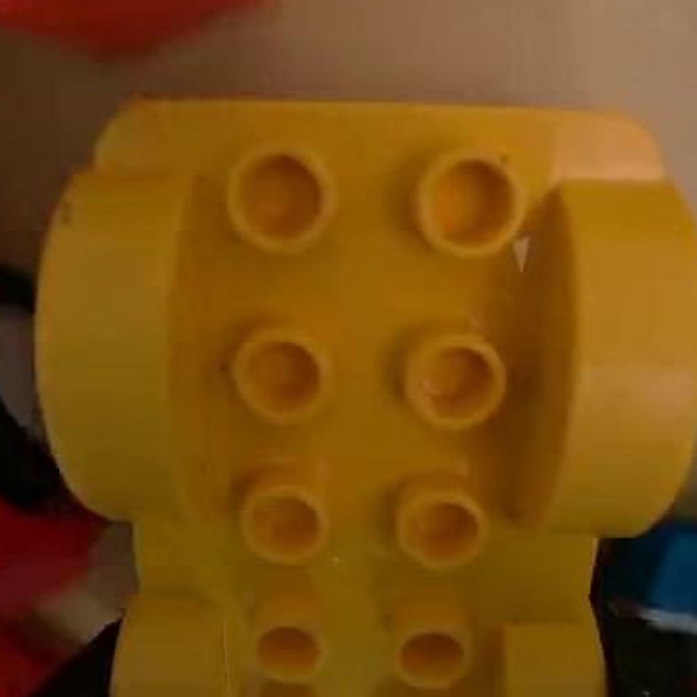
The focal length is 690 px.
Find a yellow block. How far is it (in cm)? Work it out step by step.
Location: (376, 355)
Opposite edges: (58, 459), (689, 459)
Apparent size = 689 - 58 = 631 px
True size ~ 5.9 cm
Distance from the camera = focal length * true size / apparent size = 690 * 5.9 / 631 = 6.5 cm
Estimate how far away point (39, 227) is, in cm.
8.5
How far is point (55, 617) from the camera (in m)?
0.11
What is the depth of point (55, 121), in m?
0.08
